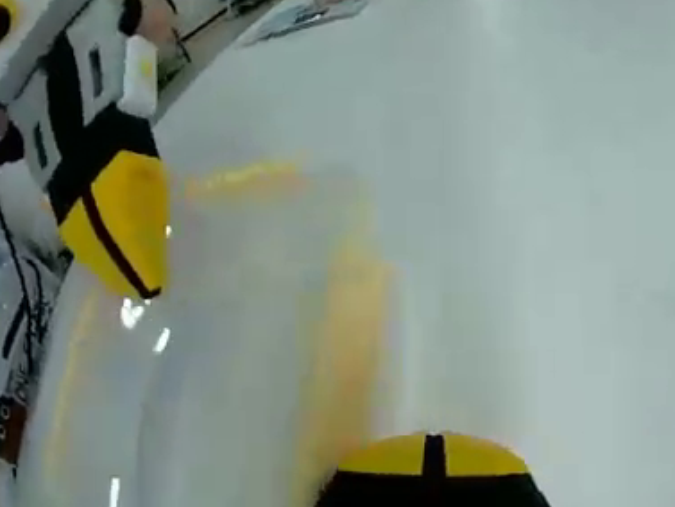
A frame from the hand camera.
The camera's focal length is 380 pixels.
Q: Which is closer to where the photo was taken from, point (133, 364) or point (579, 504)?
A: Point (579, 504)
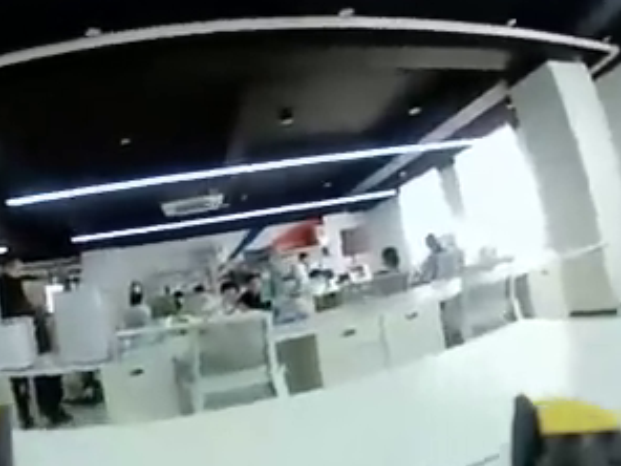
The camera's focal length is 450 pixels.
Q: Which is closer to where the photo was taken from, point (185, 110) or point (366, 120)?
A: Point (185, 110)
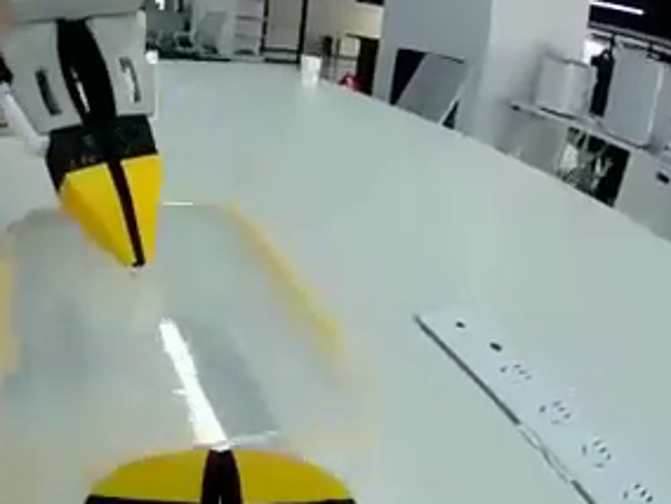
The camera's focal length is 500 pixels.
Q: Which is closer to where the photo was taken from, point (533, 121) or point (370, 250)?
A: Point (370, 250)
